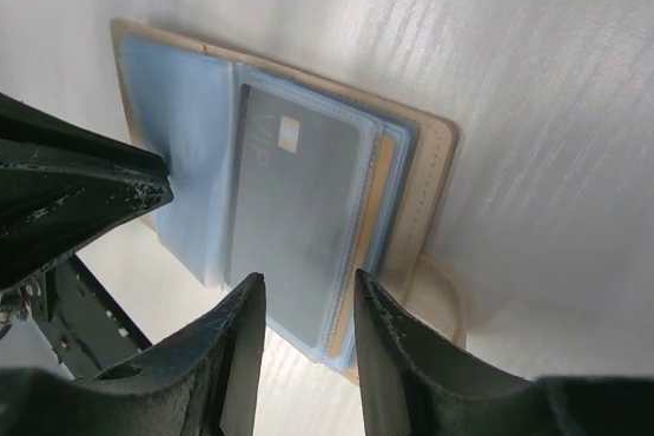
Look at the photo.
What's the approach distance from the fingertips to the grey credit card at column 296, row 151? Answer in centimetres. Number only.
3.8
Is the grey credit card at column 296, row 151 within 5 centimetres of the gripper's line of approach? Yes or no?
yes
